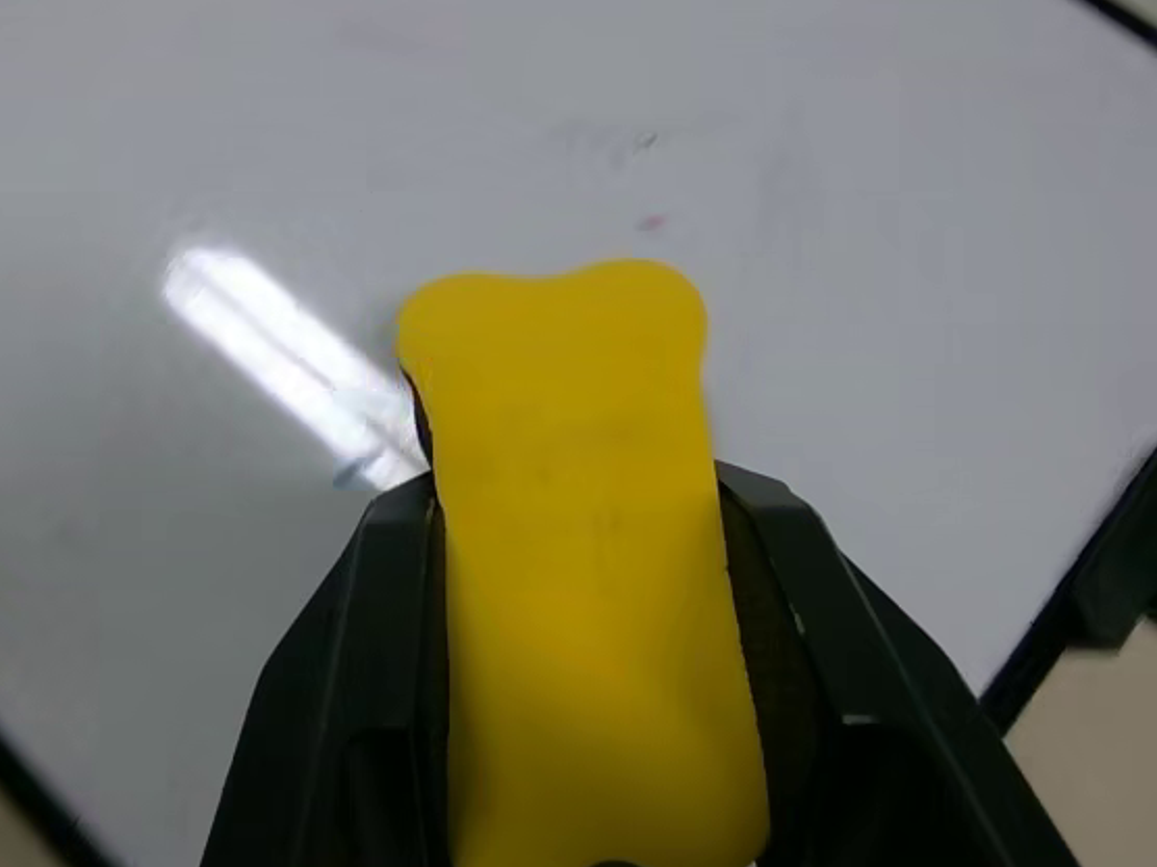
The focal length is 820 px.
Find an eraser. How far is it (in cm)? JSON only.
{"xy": [583, 572], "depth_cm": 8.3}
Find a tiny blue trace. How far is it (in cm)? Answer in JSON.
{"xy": [356, 470], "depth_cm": 12.2}
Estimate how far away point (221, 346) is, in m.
0.12
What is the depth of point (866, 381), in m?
0.13
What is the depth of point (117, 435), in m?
0.12
